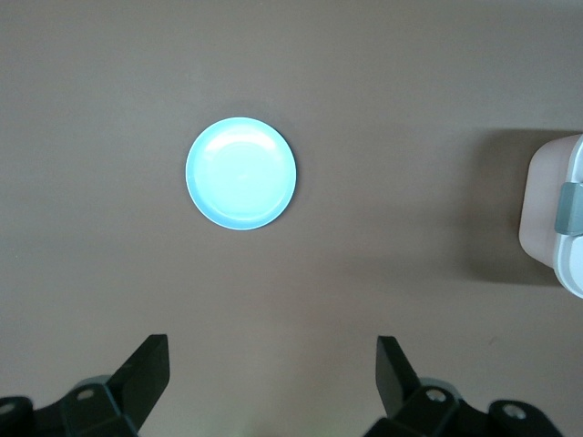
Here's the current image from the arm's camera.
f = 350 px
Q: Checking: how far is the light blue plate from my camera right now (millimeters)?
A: approx. 590 millimetres
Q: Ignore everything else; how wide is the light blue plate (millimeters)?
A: approx. 184 millimetres
